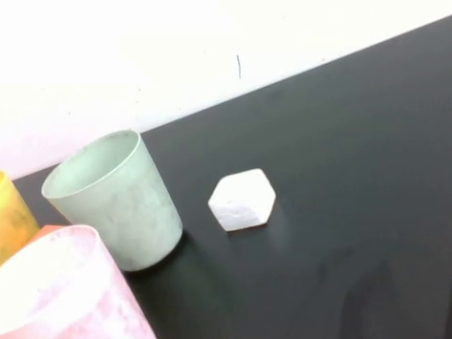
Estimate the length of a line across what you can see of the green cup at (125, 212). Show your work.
Actual size: about 10.8 cm
Edges: (80, 150), (160, 260)
Apparent size = sqrt((160 - 80)^2 + (260 - 150)^2) = 136 px
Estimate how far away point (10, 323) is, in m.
0.32
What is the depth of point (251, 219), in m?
0.39
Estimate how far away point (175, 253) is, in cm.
41.5
